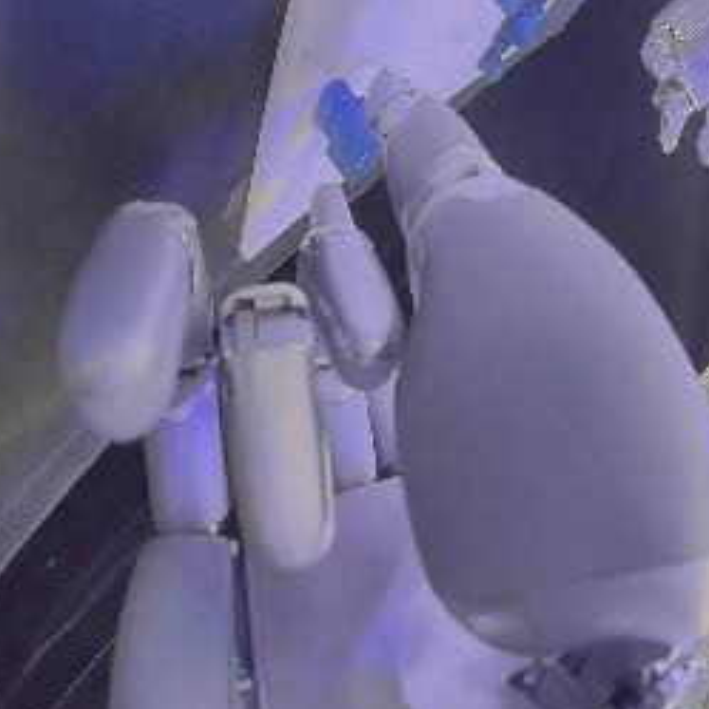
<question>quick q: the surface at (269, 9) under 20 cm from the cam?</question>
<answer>Yes.</answer>
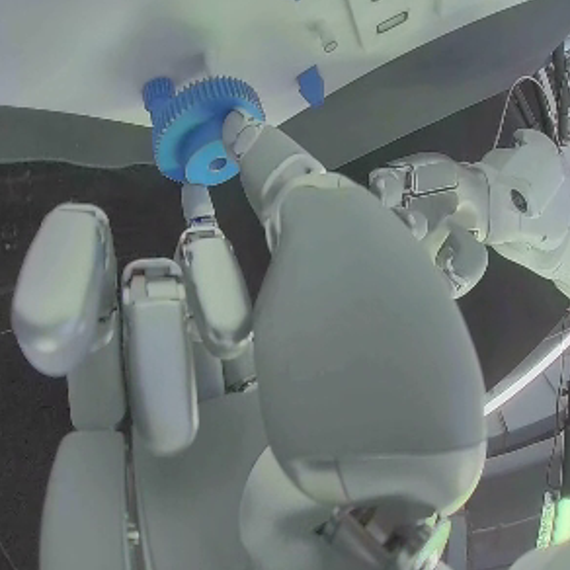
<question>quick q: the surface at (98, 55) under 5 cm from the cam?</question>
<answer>No.</answer>
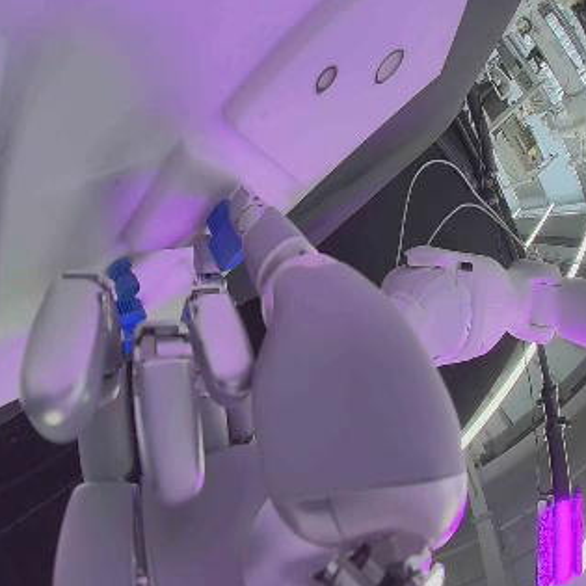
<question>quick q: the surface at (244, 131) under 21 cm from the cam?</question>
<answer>Yes.</answer>
